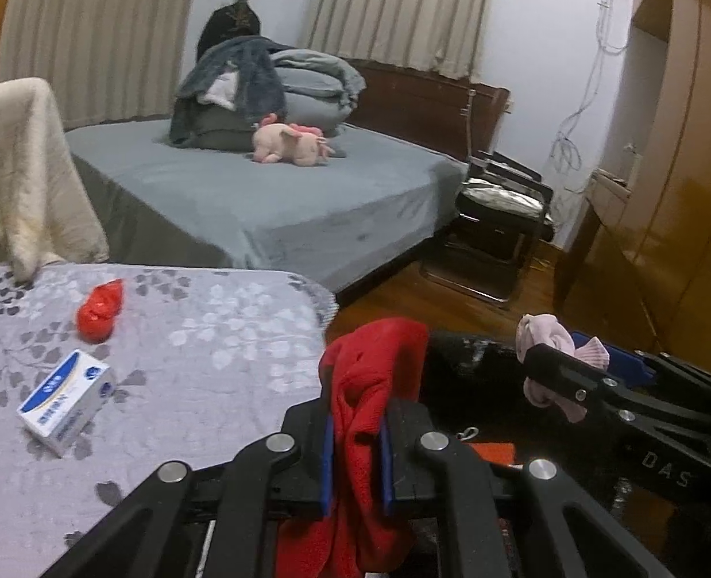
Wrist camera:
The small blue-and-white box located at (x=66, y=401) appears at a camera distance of 8.8 inches.
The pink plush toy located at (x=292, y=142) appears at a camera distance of 48.3 inches.
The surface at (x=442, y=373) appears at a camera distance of 16.4 inches.
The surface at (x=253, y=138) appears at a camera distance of 48.3 inches.
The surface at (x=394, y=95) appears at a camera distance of 91.1 inches.
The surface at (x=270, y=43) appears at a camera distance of 50.9 inches.
